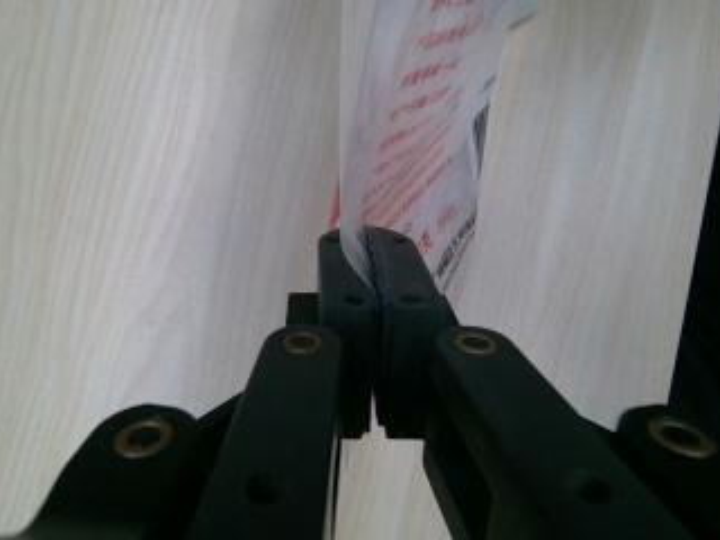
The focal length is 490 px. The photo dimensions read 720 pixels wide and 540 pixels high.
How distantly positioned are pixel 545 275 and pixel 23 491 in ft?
0.936

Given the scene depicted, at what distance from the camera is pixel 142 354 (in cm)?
24.6

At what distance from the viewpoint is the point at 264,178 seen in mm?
254

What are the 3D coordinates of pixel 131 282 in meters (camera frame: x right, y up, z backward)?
(-0.120, -0.006, -0.250)

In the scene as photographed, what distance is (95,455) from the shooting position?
54mm

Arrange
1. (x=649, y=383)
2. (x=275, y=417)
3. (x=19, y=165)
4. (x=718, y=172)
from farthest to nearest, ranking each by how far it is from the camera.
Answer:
(x=718, y=172) > (x=19, y=165) > (x=649, y=383) > (x=275, y=417)

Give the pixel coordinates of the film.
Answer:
[417,136]

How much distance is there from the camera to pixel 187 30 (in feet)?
0.867

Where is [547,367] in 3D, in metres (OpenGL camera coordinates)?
(0.089, -0.046, -0.237)

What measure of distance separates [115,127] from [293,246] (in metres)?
0.121

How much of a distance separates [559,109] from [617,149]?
3.5 cm

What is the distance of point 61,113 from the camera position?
10.32 inches

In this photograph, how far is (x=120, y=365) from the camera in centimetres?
24.5

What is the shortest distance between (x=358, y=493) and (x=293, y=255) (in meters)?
0.120

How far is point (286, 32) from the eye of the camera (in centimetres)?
26.2

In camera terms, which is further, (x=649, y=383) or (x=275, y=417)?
(x=649, y=383)

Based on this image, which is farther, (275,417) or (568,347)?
(568,347)

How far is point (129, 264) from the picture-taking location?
251 millimetres
